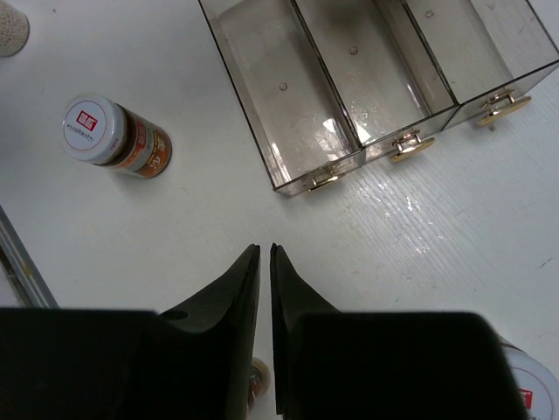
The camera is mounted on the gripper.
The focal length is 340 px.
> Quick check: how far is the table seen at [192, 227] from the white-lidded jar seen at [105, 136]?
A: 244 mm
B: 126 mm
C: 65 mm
B
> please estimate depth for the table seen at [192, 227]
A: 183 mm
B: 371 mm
B
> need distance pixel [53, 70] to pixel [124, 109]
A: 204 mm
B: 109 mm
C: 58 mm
A
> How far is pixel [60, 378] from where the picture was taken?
30 mm.
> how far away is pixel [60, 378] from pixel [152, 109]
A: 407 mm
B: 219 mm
A
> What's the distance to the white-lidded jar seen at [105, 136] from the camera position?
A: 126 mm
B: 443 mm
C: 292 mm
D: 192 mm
C
